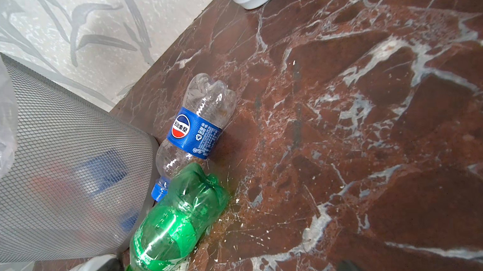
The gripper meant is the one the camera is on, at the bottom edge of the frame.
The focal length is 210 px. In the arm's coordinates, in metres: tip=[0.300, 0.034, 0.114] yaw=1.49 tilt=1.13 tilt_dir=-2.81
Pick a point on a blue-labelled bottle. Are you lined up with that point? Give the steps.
Blue-labelled bottle: at (204, 115)
Going straight down, the gripper lands at: (312, 270)
Offset right in the picture ~ -0.074 m
Offset up in the picture ~ 0.146 m
Picture right, in the arm's axes = (cos(yaw), sin(yaw)) = (cos(1.49), sin(1.49)) = (0.081, 0.997)
Picture up, in the arm's axes = (-sin(yaw), cos(yaw)) = (-0.997, 0.081)
Move = offset right * picture right + offset up * picture up = -0.074 * (0.081, 0.997) + 0.146 * (-0.997, 0.081) = (-0.152, -0.062) m
New position = tip + move = (0.300, 0.034) + (-0.152, -0.062) = (0.148, -0.028) m
Length of the move = sqrt((-0.152)**2 + (-0.062)**2) = 0.164 m
Lined up (within 0.02 m)? 0.164 >= 0.02, so no
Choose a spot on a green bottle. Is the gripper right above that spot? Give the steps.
Green bottle: at (165, 237)
Going straight down, the gripper lands at: (312, 270)
Offset right in the picture ~ -0.122 m
Offset up in the picture ~ 0.028 m
Picture right, in the arm's axes = (cos(yaw), sin(yaw)) = (cos(1.49), sin(1.49)) = (0.081, 0.997)
Picture up, in the arm's axes = (-sin(yaw), cos(yaw)) = (-0.997, 0.081)
Move = offset right * picture right + offset up * picture up = -0.122 * (0.081, 0.997) + 0.028 * (-0.997, 0.081) = (-0.038, -0.119) m
New position = tip + move = (0.300, 0.034) + (-0.038, -0.119) = (0.262, -0.085) m
Length of the move = sqrt((-0.038)**2 + (-0.119)**2) = 0.125 m
Lined up (within 0.02 m)? 0.125 >= 0.02, so no
